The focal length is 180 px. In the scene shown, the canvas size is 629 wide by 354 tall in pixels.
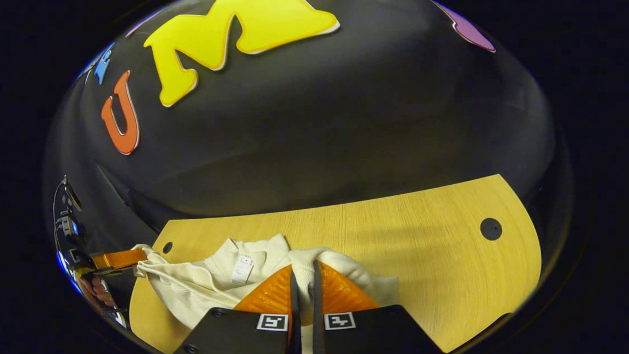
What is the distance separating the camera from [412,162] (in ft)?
0.94

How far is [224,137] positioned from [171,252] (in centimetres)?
42.9

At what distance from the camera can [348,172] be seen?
31.7cm

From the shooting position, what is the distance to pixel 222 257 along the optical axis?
0.30 m

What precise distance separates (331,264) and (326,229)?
0.19 m

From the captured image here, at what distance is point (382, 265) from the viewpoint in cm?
22.0

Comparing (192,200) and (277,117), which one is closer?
(277,117)

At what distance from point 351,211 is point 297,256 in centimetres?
21.8

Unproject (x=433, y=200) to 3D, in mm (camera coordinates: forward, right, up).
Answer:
(290, 233, -45)

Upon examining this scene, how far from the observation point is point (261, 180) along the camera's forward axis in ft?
1.15

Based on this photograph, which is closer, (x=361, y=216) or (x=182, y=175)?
(x=361, y=216)

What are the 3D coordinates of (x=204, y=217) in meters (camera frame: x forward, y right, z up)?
(0.483, -0.352, -0.144)

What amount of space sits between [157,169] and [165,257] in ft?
0.99

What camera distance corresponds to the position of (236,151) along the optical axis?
31.0cm

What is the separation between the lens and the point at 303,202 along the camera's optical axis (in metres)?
0.38

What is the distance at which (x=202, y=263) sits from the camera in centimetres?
28.9

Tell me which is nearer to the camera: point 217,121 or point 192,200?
point 217,121

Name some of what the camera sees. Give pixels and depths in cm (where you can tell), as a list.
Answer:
- garment [199, 286]
- table [420, 252]: 21.4 cm
